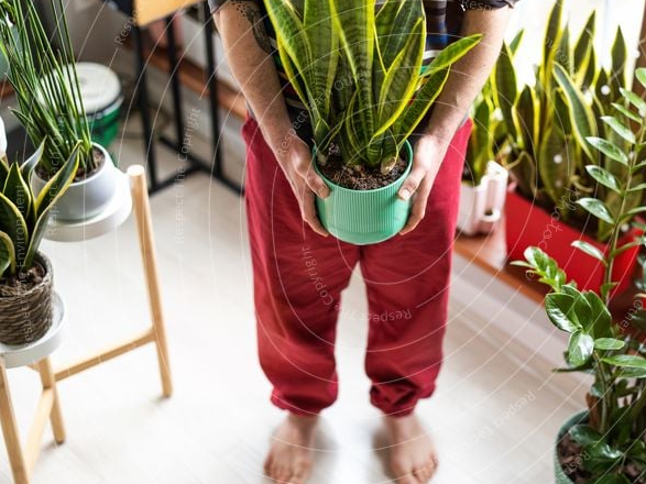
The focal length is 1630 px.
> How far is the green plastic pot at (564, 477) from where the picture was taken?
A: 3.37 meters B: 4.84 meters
A
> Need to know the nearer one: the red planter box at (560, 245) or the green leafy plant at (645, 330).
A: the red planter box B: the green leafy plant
B
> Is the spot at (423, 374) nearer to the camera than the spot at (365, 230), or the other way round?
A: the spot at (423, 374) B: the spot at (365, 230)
B
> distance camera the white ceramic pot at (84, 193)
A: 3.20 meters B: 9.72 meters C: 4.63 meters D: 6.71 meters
A
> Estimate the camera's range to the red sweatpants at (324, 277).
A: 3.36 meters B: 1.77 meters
A
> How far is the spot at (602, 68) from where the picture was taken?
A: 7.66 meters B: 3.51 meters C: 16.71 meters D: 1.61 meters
B
